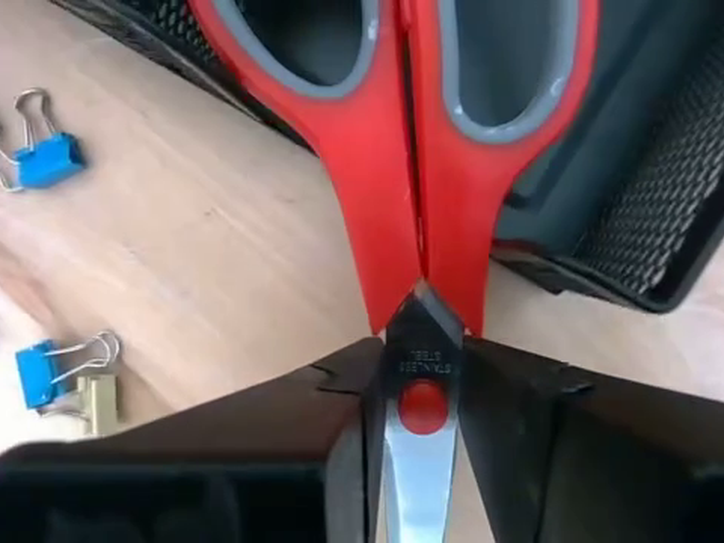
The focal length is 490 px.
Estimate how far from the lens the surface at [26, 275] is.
That's 13.5 centimeters.

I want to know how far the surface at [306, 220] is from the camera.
Close to 12.7 centimeters.

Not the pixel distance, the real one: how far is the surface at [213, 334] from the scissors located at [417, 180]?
7.2 centimeters or so.

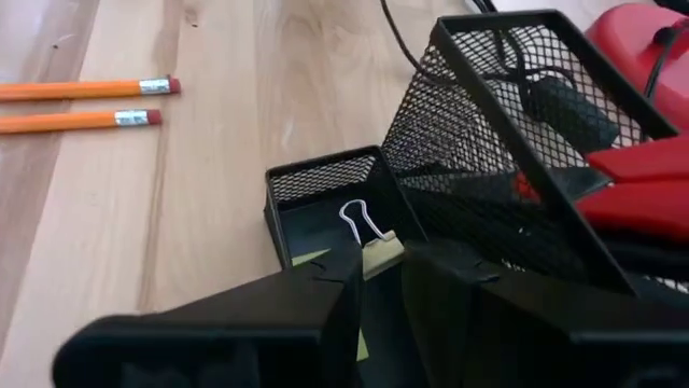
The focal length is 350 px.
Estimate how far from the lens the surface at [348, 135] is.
That's 20.5 centimeters.

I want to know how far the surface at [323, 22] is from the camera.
Close to 25.1 centimeters.

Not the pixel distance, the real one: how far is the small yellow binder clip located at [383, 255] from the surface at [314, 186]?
6.6 centimeters or so.

